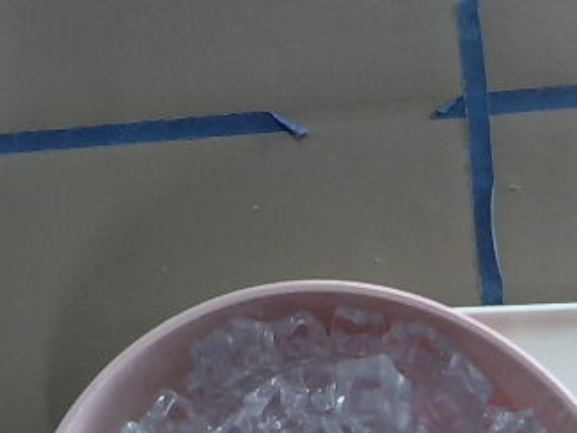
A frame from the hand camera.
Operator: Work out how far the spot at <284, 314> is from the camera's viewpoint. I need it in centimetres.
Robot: Approximately 30.0 centimetres.
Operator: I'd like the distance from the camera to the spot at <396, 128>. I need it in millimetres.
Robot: The spot at <396, 128> sits about 362 millimetres away.
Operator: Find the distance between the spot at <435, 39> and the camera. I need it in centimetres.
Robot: Approximately 36.0 centimetres.
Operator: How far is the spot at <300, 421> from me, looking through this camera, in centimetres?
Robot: I'd estimate 30.5 centimetres.
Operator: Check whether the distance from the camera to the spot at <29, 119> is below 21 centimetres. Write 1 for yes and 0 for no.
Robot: 0
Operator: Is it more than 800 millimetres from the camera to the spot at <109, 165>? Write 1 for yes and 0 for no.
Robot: 0
